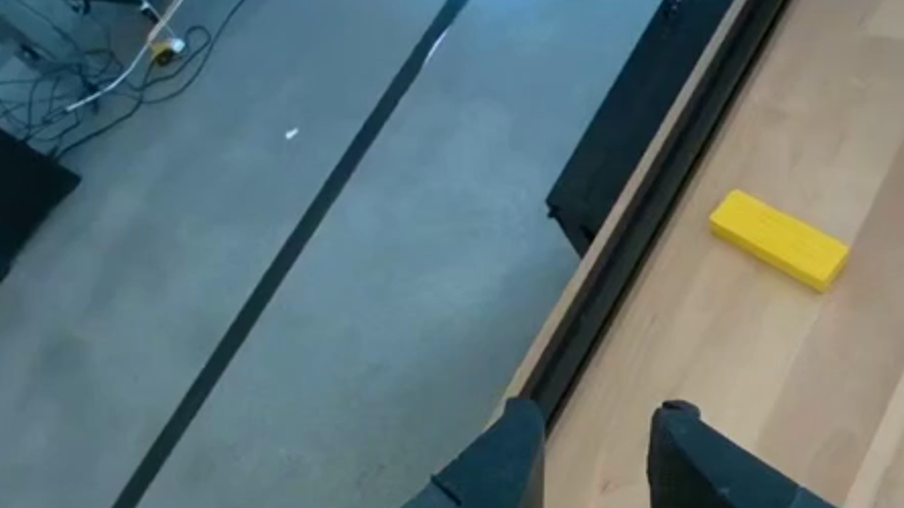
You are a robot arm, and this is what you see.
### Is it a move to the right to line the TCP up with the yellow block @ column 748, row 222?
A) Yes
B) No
A

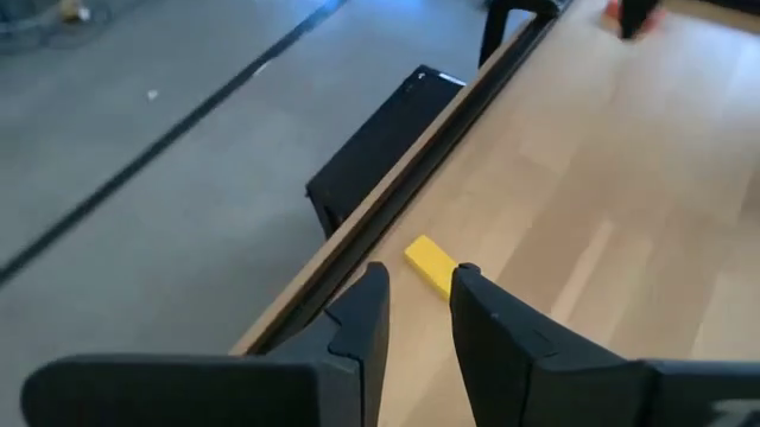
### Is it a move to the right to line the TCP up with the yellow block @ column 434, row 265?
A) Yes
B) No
A

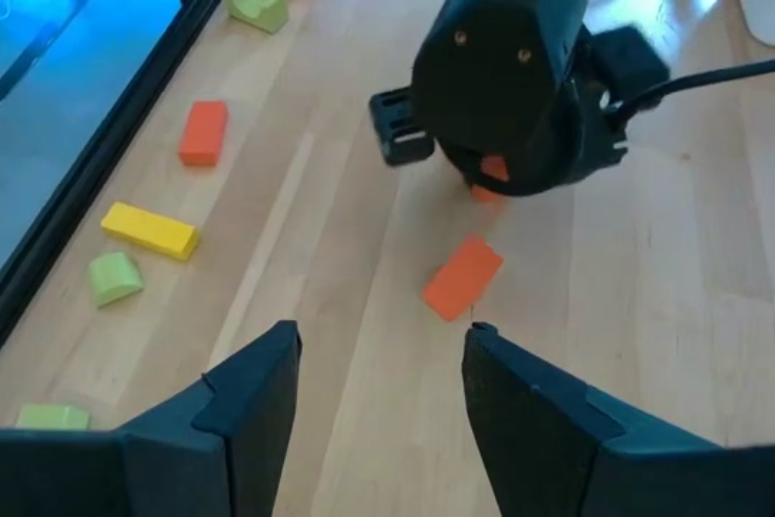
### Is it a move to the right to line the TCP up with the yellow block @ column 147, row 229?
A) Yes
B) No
B

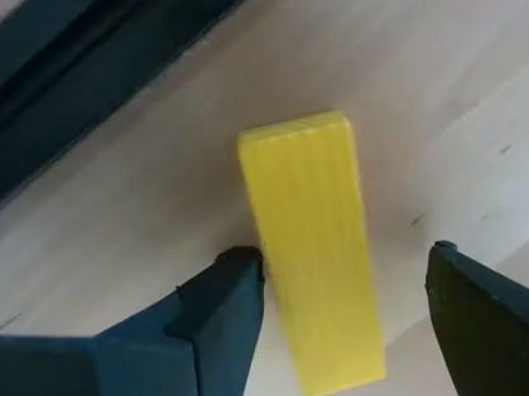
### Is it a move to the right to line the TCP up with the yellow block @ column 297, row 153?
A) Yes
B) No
B

